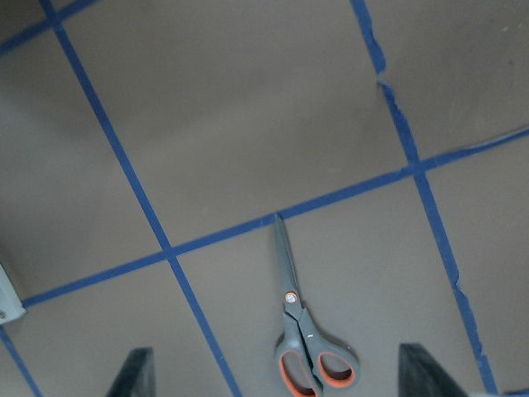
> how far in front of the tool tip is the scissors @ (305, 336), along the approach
228 mm.
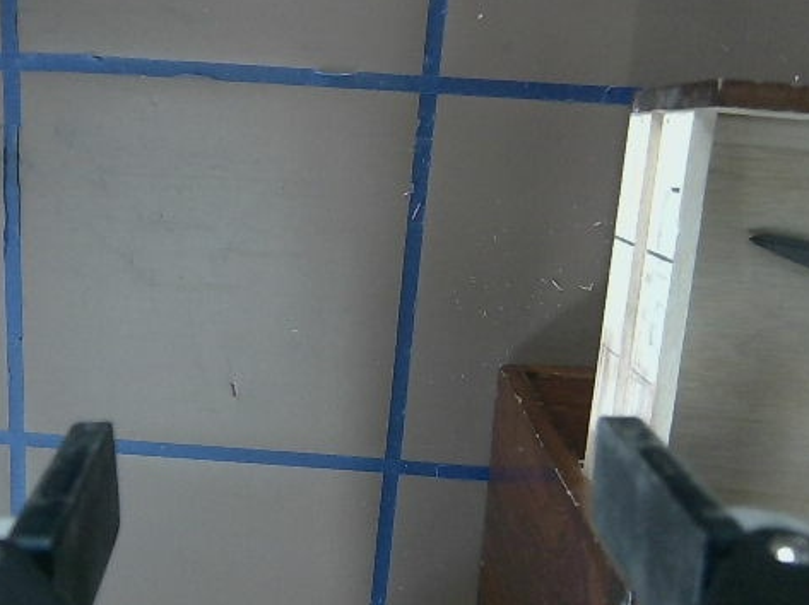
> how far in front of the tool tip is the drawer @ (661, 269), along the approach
149 mm.
